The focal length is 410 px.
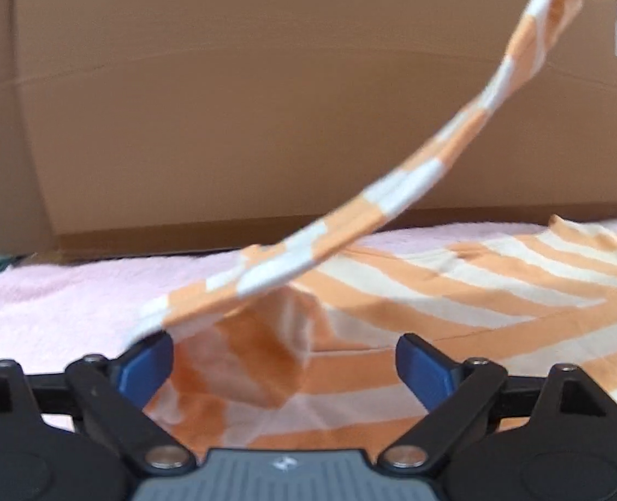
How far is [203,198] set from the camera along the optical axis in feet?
1.076

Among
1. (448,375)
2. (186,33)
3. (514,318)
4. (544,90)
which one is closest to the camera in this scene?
(448,375)

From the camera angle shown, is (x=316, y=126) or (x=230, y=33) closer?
(x=230, y=33)

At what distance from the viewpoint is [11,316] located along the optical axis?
24.0 cm

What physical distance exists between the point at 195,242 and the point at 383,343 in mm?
200

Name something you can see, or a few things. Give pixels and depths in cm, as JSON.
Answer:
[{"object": "orange-and-white striped shirt", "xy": [483, 312], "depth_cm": 23.5}, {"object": "pink towel", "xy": [57, 297], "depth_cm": 26.2}, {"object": "cardboard box", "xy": [276, 67], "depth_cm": 28.0}]

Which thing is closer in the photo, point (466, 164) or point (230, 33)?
point (230, 33)

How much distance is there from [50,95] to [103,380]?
28.8 centimetres

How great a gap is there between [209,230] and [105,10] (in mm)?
204

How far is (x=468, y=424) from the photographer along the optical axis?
7.2 cm

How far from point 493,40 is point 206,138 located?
25.1cm

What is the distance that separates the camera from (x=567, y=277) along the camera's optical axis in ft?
0.856

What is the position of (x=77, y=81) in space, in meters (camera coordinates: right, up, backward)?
(-0.181, 0.133, -0.263)

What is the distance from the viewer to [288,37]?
27.0 cm

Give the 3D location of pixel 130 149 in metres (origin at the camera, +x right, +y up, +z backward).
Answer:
(-0.142, 0.081, -0.298)

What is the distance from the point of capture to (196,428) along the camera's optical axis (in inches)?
6.57

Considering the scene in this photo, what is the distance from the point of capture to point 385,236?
324 mm

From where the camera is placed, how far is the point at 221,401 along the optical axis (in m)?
0.181
